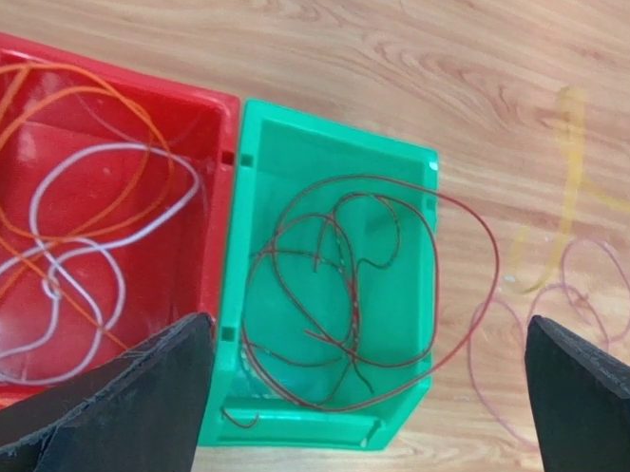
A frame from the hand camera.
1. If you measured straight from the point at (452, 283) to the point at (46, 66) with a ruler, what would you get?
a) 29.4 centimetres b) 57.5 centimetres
a
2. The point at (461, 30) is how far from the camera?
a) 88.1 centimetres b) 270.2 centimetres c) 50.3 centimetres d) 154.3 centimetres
c
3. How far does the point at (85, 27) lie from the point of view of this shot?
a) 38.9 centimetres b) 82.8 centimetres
a
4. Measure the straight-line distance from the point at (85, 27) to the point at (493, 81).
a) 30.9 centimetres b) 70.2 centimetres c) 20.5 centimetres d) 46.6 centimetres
a
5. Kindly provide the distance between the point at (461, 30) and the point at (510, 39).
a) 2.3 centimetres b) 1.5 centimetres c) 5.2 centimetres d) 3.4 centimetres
c
